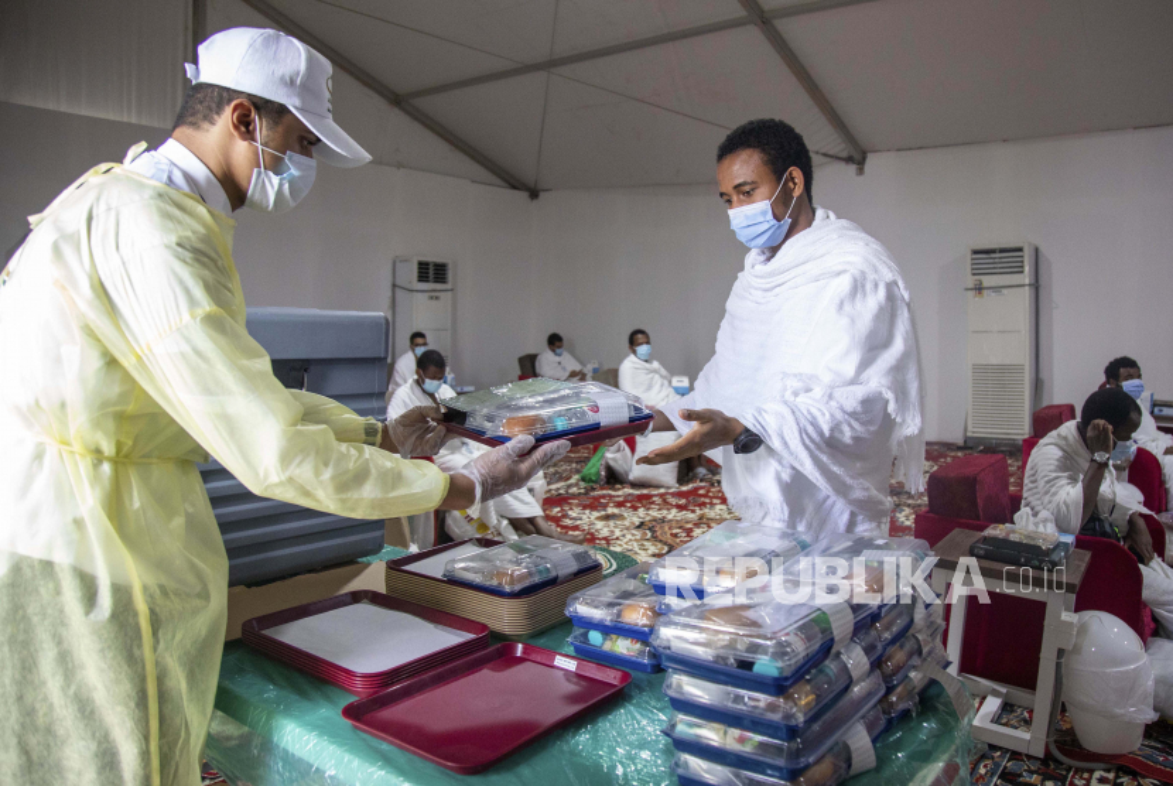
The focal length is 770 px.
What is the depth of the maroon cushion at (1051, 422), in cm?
422.3
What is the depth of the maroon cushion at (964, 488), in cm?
278.7
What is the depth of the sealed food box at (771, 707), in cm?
78.5
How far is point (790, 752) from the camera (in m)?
0.790
